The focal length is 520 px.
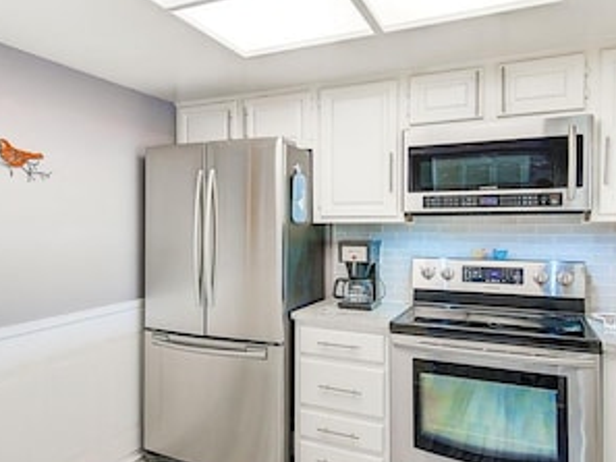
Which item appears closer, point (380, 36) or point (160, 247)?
point (380, 36)

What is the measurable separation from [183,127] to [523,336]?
2.25m

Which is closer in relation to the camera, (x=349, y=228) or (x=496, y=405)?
(x=496, y=405)

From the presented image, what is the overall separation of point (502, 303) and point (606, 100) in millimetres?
1059

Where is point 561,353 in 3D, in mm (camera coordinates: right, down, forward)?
(974, 490, 2302)

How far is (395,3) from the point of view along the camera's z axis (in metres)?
1.98

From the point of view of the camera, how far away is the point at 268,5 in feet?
6.30

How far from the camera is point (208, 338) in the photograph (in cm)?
281

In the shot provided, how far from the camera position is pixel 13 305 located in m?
2.15

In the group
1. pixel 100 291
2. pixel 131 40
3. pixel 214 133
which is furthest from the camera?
pixel 214 133

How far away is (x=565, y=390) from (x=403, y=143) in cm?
132

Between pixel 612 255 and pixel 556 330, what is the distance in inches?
24.9

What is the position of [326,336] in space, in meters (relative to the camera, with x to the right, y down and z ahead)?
(0.06, 0.54, 2.70)

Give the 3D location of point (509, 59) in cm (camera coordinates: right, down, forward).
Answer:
(91, -83, 267)

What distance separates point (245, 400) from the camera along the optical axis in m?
2.73

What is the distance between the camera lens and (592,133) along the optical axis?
2.57 meters

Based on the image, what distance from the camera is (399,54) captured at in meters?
2.57

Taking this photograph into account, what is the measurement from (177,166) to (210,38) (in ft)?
2.87

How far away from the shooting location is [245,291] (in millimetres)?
2733

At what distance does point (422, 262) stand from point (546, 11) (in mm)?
1349

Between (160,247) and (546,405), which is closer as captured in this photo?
(546,405)

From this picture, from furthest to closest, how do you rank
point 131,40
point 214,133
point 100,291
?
point 214,133 → point 100,291 → point 131,40

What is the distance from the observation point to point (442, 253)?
3058 mm
